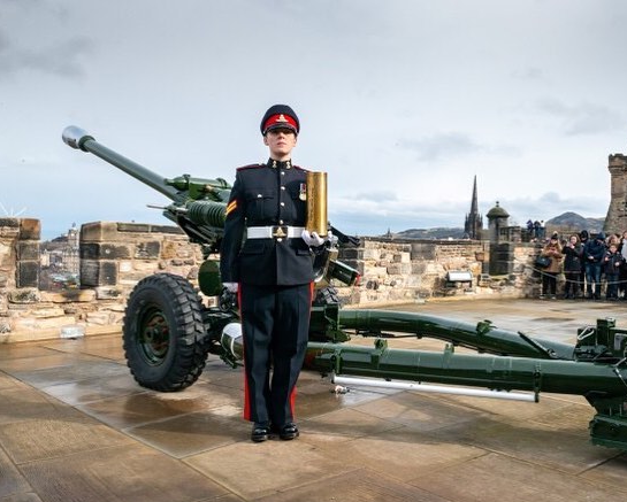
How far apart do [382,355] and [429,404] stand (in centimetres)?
91

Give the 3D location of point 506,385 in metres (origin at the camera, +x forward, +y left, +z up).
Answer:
(3.01, -0.94, -0.65)

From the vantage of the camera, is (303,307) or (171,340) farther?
(171,340)

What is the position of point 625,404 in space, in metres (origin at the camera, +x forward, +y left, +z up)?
(2.86, -1.44, -0.71)

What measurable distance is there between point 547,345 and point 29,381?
357cm

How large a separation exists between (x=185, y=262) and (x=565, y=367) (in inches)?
232

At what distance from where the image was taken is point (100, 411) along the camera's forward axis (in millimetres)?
3744

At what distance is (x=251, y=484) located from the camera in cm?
261

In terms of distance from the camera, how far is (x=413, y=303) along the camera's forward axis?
10.9 meters

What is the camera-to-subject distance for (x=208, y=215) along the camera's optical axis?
4.75 meters

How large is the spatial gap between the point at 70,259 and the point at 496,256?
8.40 m

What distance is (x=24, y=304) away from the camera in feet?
21.8

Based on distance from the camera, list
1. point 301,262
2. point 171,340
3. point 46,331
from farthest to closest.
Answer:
point 46,331 → point 171,340 → point 301,262

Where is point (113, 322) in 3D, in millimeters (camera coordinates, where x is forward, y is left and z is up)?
(7289, 2313, -824)

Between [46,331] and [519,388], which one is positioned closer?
[519,388]

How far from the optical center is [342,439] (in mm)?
3241

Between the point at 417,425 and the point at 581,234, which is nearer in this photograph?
the point at 417,425

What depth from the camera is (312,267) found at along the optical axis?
11.0 feet

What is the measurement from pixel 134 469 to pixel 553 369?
1.98 meters

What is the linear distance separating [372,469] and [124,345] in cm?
234

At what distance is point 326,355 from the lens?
3408 millimetres

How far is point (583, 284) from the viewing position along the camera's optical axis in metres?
13.3

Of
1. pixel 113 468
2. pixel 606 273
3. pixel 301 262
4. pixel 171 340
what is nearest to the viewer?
pixel 113 468
